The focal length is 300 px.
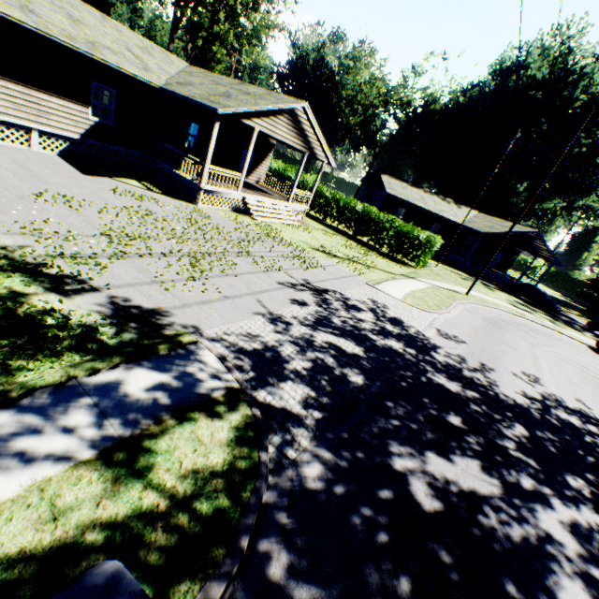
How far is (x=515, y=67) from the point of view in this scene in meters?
46.1

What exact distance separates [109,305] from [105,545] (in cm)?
437

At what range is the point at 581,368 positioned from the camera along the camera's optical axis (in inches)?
615

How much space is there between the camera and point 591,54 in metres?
37.2

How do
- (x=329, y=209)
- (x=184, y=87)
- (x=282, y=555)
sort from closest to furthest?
(x=282, y=555) → (x=184, y=87) → (x=329, y=209)

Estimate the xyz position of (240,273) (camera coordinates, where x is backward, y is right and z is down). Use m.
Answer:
(-9.88, -1.96, -0.85)

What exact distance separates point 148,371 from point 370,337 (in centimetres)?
629

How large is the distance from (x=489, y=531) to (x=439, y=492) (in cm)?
83

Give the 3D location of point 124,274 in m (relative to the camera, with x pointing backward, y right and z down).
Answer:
(-7.25, -4.23, -0.60)

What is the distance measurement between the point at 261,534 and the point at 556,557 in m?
4.86

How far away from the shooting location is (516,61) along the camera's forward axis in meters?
47.1

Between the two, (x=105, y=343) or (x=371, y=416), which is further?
(x=371, y=416)

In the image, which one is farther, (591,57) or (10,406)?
(591,57)

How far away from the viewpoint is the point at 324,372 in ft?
22.0

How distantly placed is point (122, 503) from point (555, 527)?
22.9ft

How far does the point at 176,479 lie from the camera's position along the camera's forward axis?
3.58 m

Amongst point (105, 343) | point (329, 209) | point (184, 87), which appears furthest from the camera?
point (329, 209)

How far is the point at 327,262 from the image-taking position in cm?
1520

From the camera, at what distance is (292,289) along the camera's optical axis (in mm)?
10359

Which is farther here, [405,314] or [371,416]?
[405,314]

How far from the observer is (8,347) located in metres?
4.39

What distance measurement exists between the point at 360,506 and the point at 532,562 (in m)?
2.81

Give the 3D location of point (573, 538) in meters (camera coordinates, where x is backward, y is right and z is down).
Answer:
(-5.21, 4.76, 4.16)
